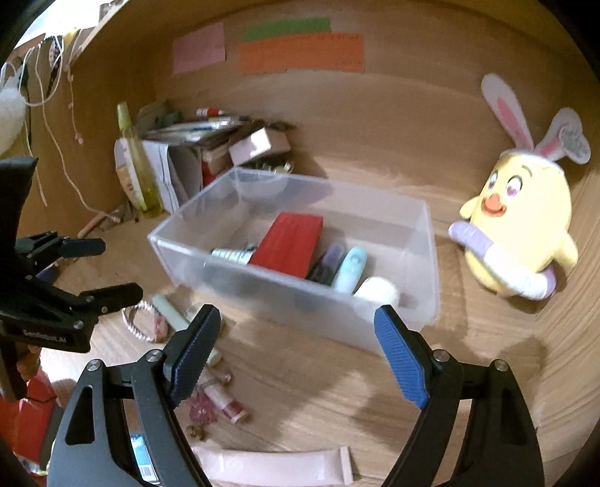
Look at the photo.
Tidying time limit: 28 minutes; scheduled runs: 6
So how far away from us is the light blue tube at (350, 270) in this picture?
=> 9 in
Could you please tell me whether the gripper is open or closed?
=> Open
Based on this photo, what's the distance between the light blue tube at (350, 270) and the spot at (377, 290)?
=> 2 in
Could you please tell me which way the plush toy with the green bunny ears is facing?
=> The plush toy's bunny ears are white and pink, not green, and it faces toward the left.
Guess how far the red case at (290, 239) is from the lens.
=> 10 in
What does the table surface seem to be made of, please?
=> Wood
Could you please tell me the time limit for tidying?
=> 28 minutes
